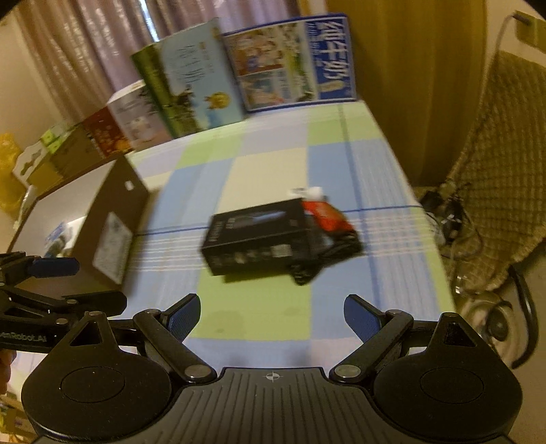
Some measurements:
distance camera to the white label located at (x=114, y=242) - 13.8 inches
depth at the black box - 10.8 inches
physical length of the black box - 5.3 inches
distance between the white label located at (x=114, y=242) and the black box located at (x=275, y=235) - 10.4 inches
